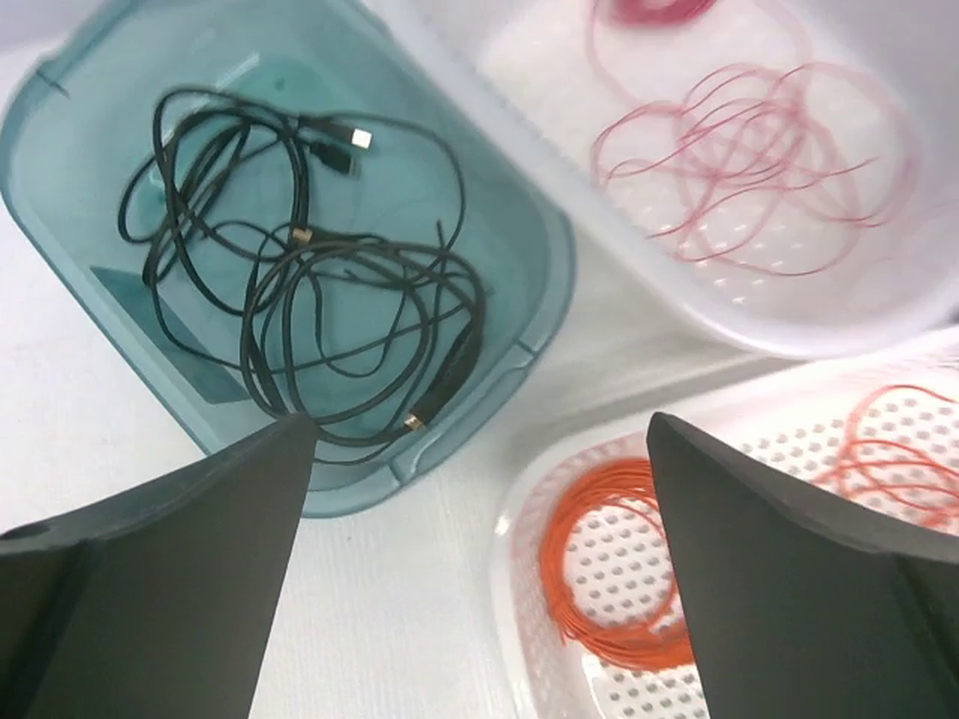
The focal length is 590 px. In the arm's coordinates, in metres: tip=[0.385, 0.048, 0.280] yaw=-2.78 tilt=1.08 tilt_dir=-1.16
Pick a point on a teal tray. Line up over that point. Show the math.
Teal tray: pixel (75, 135)
Going straight down, the gripper lands at: (520, 466)
Offset right in the picture ≈ -0.301 m
Offset up in the picture ≈ 0.225 m
Picture right, in the arm's axes = (cos(yaw), sin(yaw)) = (cos(-2.78), sin(-2.78)) = (-0.935, -0.354)
Picture up, in the arm's axes = (-sin(yaw), cos(yaw)) = (0.354, -0.935)
Move = offset right × picture right + offset up × picture up = -0.301 × (-0.935, -0.354) + 0.225 × (0.354, -0.935) = (0.361, -0.104) m
Target = tip + move = (0.385, 0.048) + (0.361, -0.104) = (0.746, -0.056) m
Distance to move = √(0.361² + (-0.104)²) = 0.376 m
Lined up before the move (within 0.02 m)? 0.376 ≥ 0.02, so no
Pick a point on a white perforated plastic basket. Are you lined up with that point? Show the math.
White perforated plastic basket: pixel (784, 418)
Going straight down, the gripper lands at: (520, 466)
Offset right in the picture ≈ 0.172 m
Offset up in the picture ≈ 0.028 m
Picture right, in the arm's axes = (cos(yaw), sin(yaw)) = (cos(-2.78), sin(-2.78)) = (-0.935, -0.354)
Picture up, in the arm's axes = (-sin(yaw), cos(yaw)) = (0.354, -0.935)
Move = offset right × picture right + offset up × picture up = 0.172 × (-0.935, -0.354) + 0.028 × (0.354, -0.935) = (-0.151, -0.087) m
Target = tip + move = (0.385, 0.048) + (-0.151, -0.087) = (0.234, -0.039) m
Distance to move = √((-0.151)² + (-0.087)²) = 0.174 m
Lined up (within 0.02 m)? 0.174 ≥ 0.02, so no
